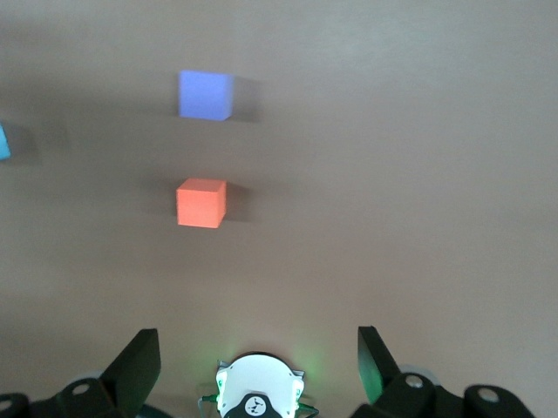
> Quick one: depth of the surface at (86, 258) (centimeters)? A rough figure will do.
64 cm or so.
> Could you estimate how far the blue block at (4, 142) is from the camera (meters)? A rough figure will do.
Somewhere near 0.55 m.
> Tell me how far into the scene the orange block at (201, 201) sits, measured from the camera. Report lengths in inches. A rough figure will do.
I'd estimate 20 in.
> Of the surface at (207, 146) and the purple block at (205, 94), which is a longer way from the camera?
The surface at (207, 146) is further.
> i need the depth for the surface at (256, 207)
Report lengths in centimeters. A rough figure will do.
Close to 58 cm.
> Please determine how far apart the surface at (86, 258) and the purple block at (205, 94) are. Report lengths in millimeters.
Approximately 412 mm.
